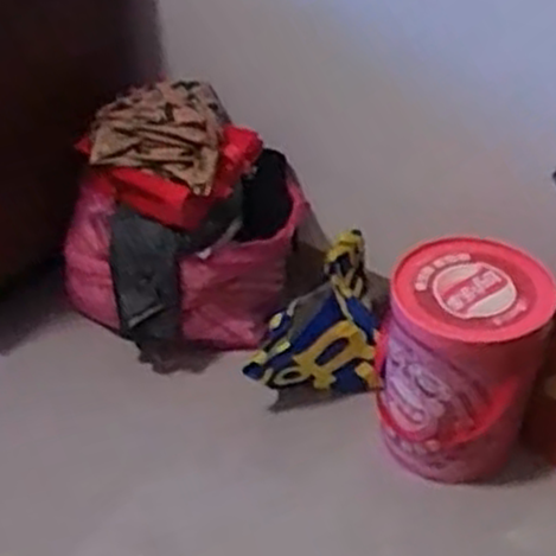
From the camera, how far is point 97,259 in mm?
1819

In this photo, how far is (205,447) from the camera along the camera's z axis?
6.310ft

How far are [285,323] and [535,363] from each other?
1.614 ft

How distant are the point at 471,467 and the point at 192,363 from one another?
592mm

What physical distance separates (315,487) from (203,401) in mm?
288

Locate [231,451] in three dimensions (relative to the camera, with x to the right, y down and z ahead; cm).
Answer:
(-9.6, 35.9, 191.9)

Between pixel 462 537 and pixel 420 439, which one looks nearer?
pixel 420 439

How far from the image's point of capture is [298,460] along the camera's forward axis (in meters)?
1.88

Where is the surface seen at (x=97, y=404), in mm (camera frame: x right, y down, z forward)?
(-383, 270, 1966)

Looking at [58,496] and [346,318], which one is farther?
[58,496]

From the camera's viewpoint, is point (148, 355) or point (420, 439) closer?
point (420, 439)

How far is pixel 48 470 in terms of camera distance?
202.4 centimetres

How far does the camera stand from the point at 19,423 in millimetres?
2034

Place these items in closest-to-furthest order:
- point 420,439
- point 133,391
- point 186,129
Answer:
point 420,439 < point 186,129 < point 133,391

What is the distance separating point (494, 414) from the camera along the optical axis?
1.48 m

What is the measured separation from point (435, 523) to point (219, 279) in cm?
63.7

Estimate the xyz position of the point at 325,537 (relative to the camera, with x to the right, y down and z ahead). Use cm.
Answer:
(9.7, 52.9, 188.3)

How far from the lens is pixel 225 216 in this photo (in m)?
1.74

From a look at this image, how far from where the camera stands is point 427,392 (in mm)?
1532

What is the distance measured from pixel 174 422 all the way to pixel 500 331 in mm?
751

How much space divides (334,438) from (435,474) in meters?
0.28

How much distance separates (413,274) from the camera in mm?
1557

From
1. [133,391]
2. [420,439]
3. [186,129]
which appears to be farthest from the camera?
[133,391]
